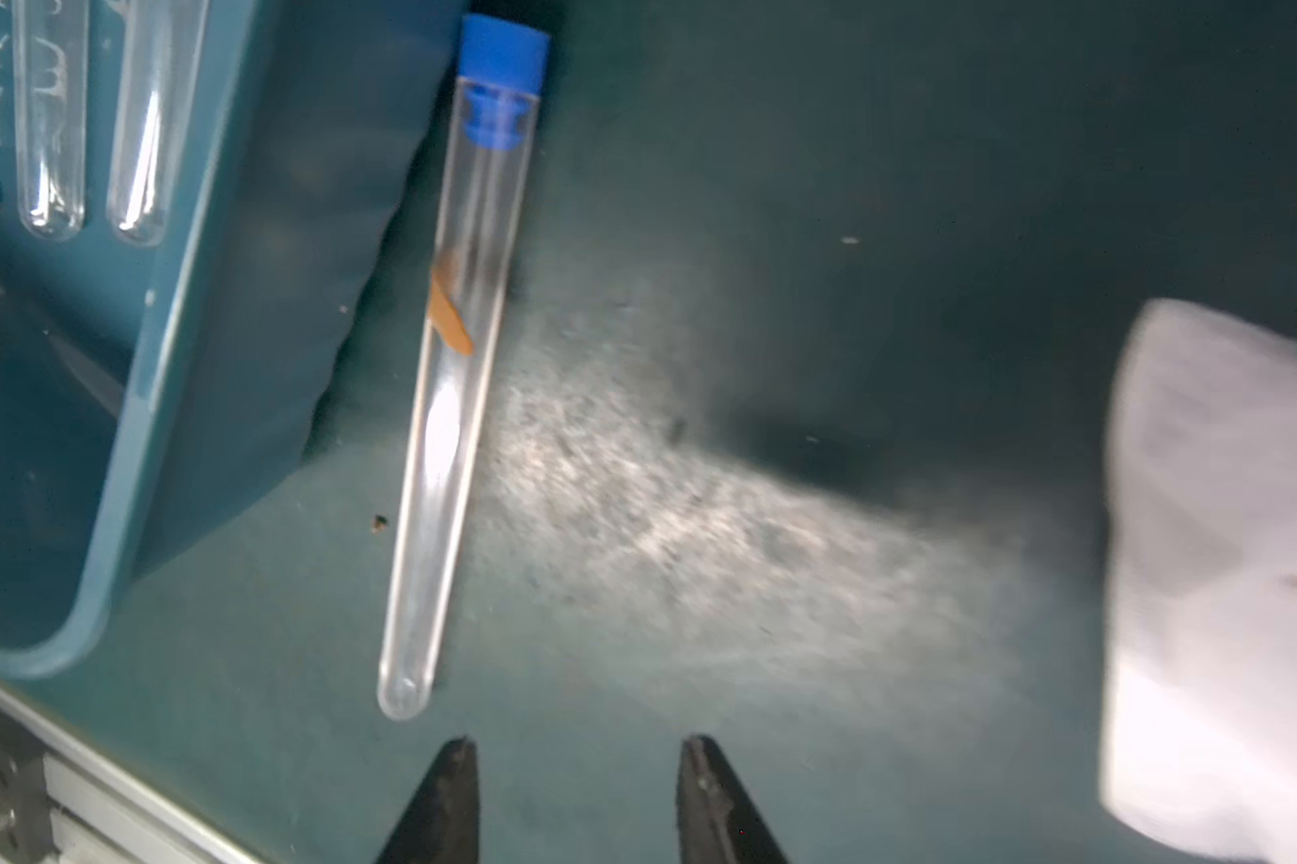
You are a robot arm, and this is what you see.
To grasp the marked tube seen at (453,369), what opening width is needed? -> 1.7 centimeters
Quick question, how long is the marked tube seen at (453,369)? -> 17.0 centimeters
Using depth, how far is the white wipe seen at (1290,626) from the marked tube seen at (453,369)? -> 14.9 centimeters
